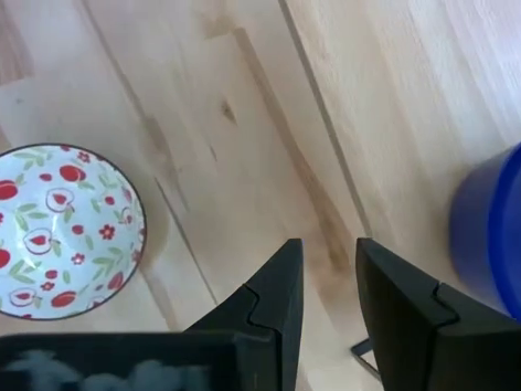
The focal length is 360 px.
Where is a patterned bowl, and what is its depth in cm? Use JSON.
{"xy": [48, 214], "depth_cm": 28.0}
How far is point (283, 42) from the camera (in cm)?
34.9
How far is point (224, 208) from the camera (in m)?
0.327
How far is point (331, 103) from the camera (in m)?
0.202
